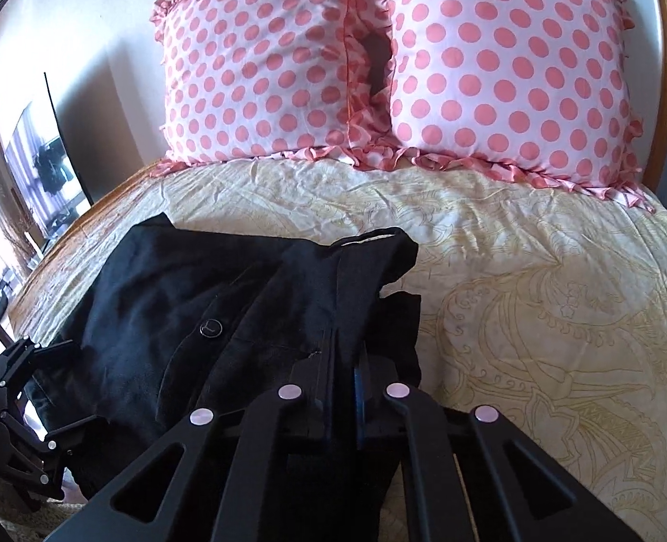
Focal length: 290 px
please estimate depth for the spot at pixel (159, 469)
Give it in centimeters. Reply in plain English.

Along the camera's viewing axis, the spot at pixel (159, 469) is 5.1 cm out.

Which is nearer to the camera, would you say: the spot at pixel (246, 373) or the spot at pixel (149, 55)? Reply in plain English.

Of the spot at pixel (246, 373) and the spot at pixel (149, 55), the camera is closer to the spot at pixel (246, 373).

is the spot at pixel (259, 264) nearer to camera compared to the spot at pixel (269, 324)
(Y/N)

N

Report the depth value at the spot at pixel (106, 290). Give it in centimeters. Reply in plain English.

From the lens, the spot at pixel (106, 290) is about 23.5 cm away.

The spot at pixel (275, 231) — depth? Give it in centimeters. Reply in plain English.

The scene depth at the spot at pixel (275, 231) is 29.6 cm.

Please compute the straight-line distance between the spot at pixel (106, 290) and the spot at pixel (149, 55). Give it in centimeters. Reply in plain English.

From the spot at pixel (106, 290) to the spot at pixel (149, 55) it is 66.7 cm.

